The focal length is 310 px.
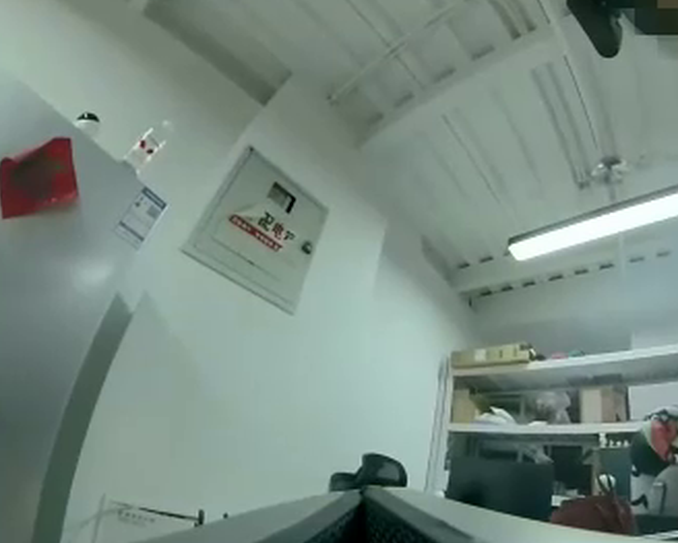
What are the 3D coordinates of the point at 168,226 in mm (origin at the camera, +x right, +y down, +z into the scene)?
(-556, -162, 983)

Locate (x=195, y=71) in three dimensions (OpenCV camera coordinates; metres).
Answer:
(-0.731, -1.041, 1.455)

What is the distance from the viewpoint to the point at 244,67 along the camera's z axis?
170.2cm

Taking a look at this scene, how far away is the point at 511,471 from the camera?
1266 millimetres

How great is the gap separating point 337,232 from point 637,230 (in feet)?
7.276

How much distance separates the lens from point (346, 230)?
156.3 centimetres

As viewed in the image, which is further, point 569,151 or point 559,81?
point 569,151

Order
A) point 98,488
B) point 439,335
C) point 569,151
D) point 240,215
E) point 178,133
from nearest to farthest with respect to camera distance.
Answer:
point 98,488 < point 240,215 < point 178,133 < point 569,151 < point 439,335

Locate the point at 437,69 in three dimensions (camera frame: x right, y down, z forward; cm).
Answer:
(49.2, -109.4, 151.9)

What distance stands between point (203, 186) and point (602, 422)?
8.159 ft

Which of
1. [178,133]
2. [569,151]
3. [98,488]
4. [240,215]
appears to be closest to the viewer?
[98,488]

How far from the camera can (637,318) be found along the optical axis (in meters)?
1.911

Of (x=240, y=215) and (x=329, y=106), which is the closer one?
(x=240, y=215)

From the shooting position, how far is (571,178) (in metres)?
1.716

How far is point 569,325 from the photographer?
2.269 m

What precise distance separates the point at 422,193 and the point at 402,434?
5.425ft

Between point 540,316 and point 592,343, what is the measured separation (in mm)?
622

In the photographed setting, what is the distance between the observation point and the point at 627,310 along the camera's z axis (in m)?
1.910

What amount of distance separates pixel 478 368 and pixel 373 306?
2.961ft

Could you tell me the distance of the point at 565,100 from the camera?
54.30 inches

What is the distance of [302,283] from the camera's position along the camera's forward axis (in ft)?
4.221

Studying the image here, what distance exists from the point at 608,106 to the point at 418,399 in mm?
2110

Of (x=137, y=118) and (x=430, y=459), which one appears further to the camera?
(x=430, y=459)
